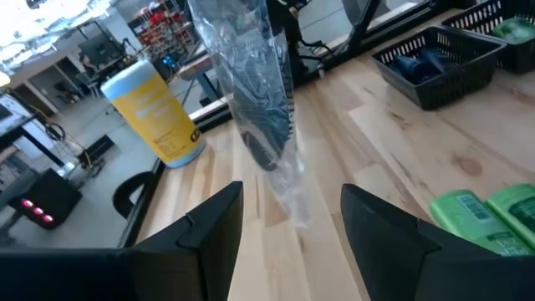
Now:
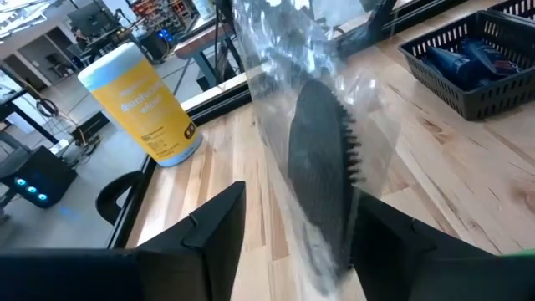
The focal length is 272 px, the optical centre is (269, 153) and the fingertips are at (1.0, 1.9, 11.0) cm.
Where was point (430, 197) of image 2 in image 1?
[393, 170]
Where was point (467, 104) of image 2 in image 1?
[419, 96]
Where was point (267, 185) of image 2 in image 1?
[262, 174]
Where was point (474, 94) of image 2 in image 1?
[422, 87]
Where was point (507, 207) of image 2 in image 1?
[447, 170]
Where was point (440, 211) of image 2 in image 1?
[399, 178]
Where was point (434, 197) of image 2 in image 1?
[395, 169]
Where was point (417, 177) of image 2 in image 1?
[383, 156]
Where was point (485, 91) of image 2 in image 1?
[430, 84]
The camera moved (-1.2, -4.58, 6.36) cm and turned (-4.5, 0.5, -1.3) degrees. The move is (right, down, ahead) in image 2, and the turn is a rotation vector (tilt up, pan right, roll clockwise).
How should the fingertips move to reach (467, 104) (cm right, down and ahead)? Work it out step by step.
Same point in image 1: (419, 96)
Lens distortion: small
With the camera's turn undone = (419, 96) rotated by (4.5, -0.5, 1.3) degrees = (420, 77)
Disparity in x = 420 − 467 = -47 px
Pixels from centre = 420 − 269 = 151 px
Depth = (focal length × move right − pixels from centre × move ahead) / disparity = (272 × (-1.2) − 151 × 6.36) / (-47) = (-326.4 − 960.36) / (-47) = -1286.76 / (-47) = 27.4 cm
Right of the camera ≈ 20.3 cm
Down from the camera ≈ -4.9 cm
From the fingertips = (right, down, depth) − fingertips = (20.3, -4.9, 27.4) − (1.0, 1.9, 11.0) = (19.3, -6.8, 16.4) cm
Between the fingers? no
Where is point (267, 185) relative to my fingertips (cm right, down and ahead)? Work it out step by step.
Same point in image 1: (262, 174)
Lens distortion: small
With the camera's turn undone = (262, 174) rotated by (4.5, -0.5, 1.3) degrees = (259, 152)
Disparity in y = 152 − 185 = -33 px
Pixels from centre = 152 − 153 = -1 px
Depth = (focal length × move down − pixels from centre × move ahead) / disparity = (272 × (-4.58) − (-1) × 6.36) / (-33) = (-1245.76 − (-6.36)) / (-33) = -1239.4 / (-33) = 37.6 cm
Right of the camera = (x − centre x) × depth / focal length = (267 − 269) × 37.6 / 272 = -0.3 cm
Down from the camera = (y − centre y) × depth / focal length = (185 − 153) × 37.6 / 272 = 4.4 cm
From the fingertips = (right, down, depth) − fingertips = (-0.3, 4.4, 37.6) − (1.0, 1.9, 11.0) = (-1.3, 2.5, 26.6) cm
Between the fingers? no
